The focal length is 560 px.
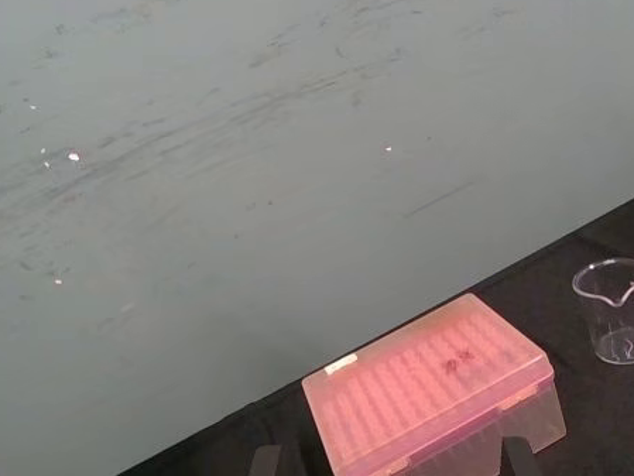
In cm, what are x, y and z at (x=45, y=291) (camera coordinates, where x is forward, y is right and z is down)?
(59.9, -27.6, 5.5)

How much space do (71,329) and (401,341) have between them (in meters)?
0.422

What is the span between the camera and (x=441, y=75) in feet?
2.063

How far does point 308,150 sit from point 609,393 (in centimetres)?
41.1

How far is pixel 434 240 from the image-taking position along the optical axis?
67.9cm

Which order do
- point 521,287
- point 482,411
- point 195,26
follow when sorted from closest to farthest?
point 482,411 → point 521,287 → point 195,26

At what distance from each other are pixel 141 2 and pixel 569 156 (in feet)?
1.711

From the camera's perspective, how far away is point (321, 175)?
24.70 inches

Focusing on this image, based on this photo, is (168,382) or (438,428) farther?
(168,382)

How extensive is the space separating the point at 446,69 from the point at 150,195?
0.351 metres

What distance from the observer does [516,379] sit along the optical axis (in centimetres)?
25.9

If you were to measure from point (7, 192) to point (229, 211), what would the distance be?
20.9 cm

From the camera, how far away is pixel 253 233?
2.064ft

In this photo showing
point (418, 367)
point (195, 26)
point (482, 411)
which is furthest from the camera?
point (195, 26)

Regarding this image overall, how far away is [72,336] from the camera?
619 mm

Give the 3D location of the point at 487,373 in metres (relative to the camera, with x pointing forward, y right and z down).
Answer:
(0.267, 0.084, 0.067)

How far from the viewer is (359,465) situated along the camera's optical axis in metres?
0.254

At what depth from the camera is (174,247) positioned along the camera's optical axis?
61.4cm

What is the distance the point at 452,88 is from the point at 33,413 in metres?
0.588

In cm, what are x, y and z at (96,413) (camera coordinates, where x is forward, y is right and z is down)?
(64.7, -24.5, 19.6)

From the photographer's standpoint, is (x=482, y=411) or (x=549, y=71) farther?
(x=549, y=71)

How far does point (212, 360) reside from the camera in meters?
0.659
